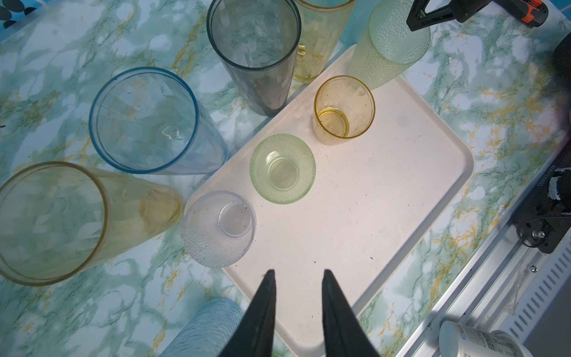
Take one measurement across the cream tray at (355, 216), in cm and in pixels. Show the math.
Physical span: about 38.4 cm
Edge pixels: (240, 290), (432, 110)
Apparent span = sqrt((432 - 240)^2 + (290 - 110)^2) = 263 px
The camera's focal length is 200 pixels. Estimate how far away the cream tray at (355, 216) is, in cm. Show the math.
Depth = focal length * physical span / apparent span = 200 * 38.4 / 263 = 29.2 cm
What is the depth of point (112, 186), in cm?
16.2
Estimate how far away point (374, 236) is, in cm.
29.7
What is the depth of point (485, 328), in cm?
29.1
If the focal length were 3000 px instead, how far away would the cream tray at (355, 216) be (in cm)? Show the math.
Depth = focal length * physical span / apparent span = 3000 * 38.4 / 263 = 438.0 cm
